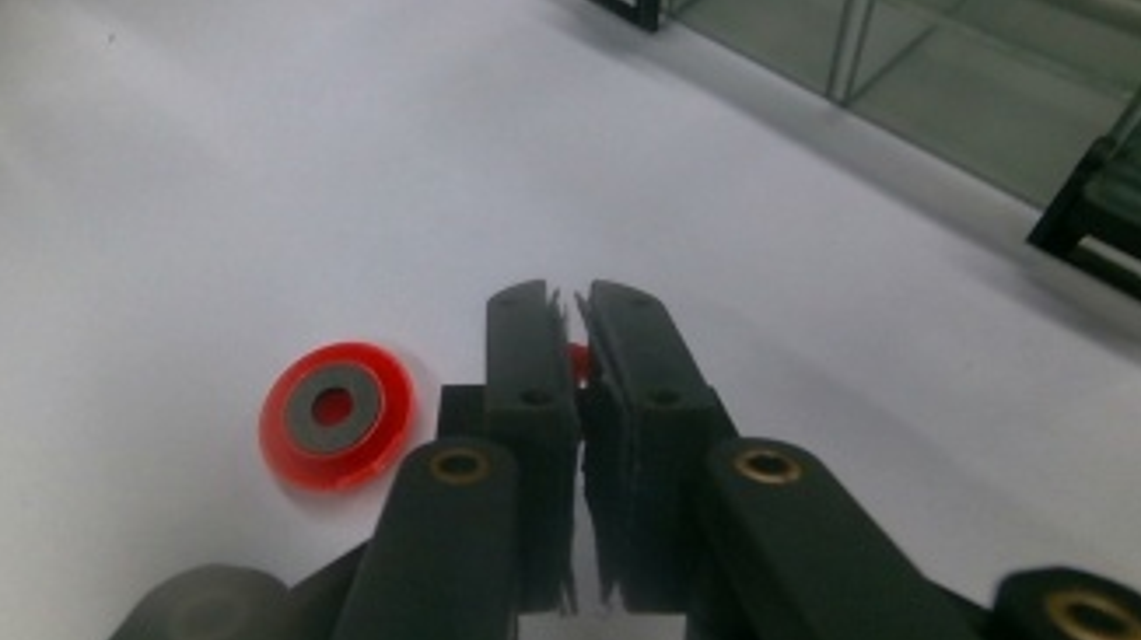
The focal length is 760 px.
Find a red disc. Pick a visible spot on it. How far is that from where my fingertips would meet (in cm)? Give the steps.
Where the fingertips would meet: at (562, 344), depth: about 11.2 cm
Red disc: at (337, 410), depth: about 13.8 cm
Ahead = object depth - fingertip depth = 13.8 - 11.2 = 2.6 cm
Right of the fingertips: about -3.9 cm
Down from the fingertips: about 1.4 cm
Total distance = sqrt(ahead^2 + right^2 + down^2) = sqrt(2.6^2 + (-3.9)^2 + 1.4^2) = 4.9 cm
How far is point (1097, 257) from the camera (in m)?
0.128
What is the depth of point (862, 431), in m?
0.127
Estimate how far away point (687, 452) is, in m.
0.074
